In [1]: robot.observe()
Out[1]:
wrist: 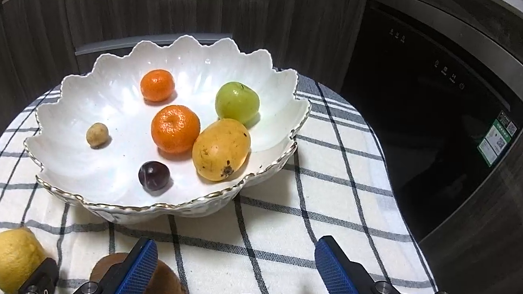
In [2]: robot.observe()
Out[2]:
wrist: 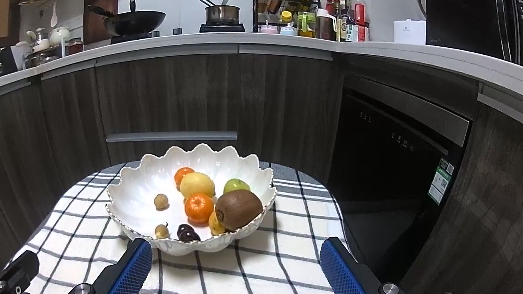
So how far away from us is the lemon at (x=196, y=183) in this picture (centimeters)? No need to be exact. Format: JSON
{"estimate_cm": 41}
